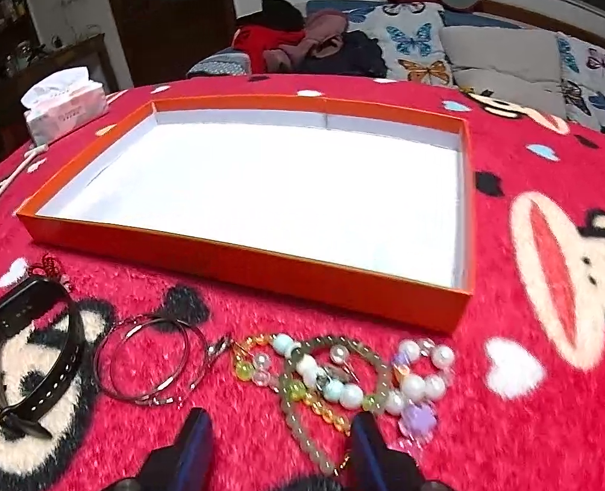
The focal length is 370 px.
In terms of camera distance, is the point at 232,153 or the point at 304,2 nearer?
the point at 232,153

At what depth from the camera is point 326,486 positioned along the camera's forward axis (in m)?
0.11

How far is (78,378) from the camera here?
14.6cm

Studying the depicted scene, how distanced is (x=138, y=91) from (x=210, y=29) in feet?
6.10

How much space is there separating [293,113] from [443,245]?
0.18m

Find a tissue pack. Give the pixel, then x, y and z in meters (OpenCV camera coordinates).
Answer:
[66, 109], at (-0.320, -0.211, 0.422)

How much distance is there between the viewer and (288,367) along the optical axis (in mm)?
141

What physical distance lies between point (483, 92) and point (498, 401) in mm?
1505

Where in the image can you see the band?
(30, 361)

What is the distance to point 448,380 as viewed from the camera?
13.9cm

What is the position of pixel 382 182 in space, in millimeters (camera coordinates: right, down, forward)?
(54, -44, 247)

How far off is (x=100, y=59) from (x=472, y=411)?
285.8 centimetres

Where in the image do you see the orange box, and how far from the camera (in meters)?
[253,259], 0.164 meters

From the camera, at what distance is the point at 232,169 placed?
27.2 centimetres

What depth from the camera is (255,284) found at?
0.587 ft

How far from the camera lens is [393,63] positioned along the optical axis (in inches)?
56.19

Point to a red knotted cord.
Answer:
(51, 268)

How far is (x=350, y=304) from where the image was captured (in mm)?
165

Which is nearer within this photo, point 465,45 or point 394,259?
point 394,259

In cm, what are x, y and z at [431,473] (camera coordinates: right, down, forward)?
(4.9, 8.0, 11.0)
